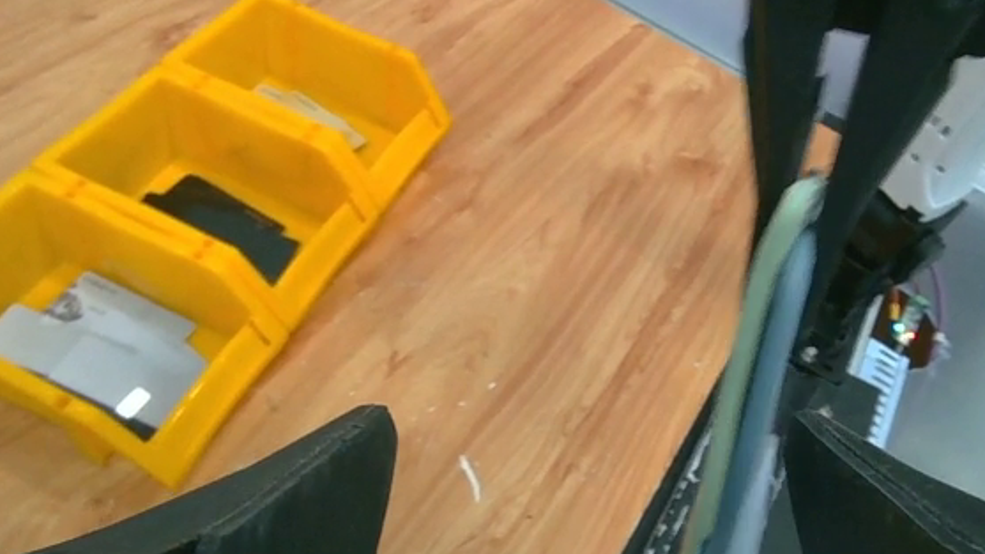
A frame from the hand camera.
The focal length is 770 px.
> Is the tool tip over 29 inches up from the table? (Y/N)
N.
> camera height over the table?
18.9 inches.
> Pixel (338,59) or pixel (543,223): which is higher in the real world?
Pixel (338,59).
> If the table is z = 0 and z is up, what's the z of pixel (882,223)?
5.0 inches.
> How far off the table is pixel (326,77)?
1.3 inches.
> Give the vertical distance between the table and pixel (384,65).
2.7 inches.
